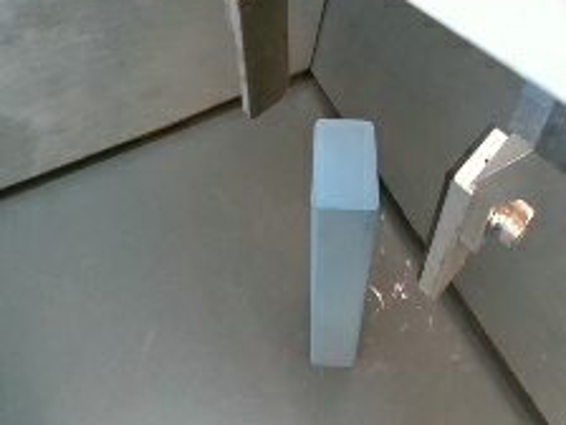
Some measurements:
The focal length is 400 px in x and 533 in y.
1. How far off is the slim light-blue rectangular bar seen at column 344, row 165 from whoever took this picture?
Approximately 161 mm.
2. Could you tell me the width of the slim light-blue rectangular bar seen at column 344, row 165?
Approximately 25 mm.
